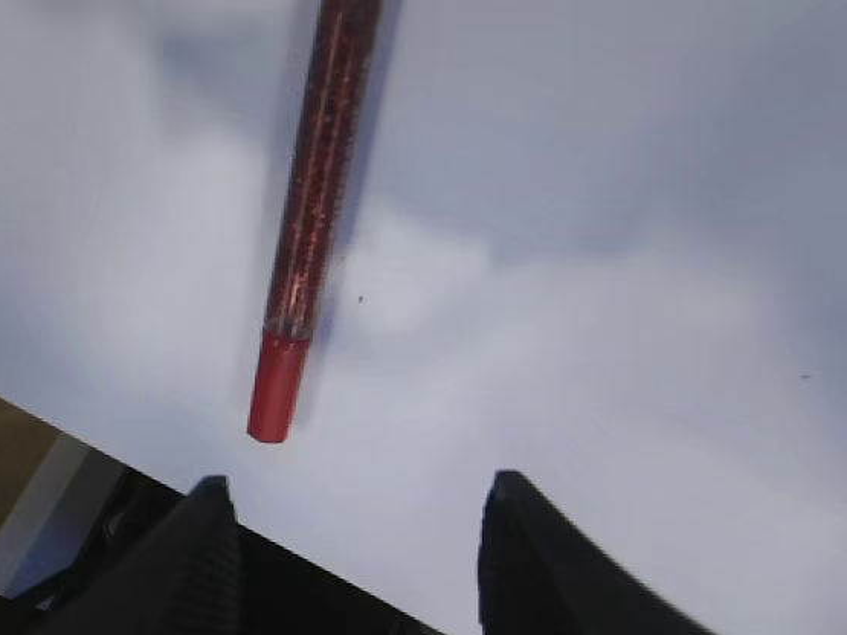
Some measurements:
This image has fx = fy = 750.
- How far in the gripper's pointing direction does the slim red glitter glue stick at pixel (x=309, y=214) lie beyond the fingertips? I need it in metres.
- 0.084 metres more.
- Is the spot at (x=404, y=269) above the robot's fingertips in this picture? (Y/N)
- Y.
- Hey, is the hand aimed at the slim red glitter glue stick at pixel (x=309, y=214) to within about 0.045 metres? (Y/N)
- Y
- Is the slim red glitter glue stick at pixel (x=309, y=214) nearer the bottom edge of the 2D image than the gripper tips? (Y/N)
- N.
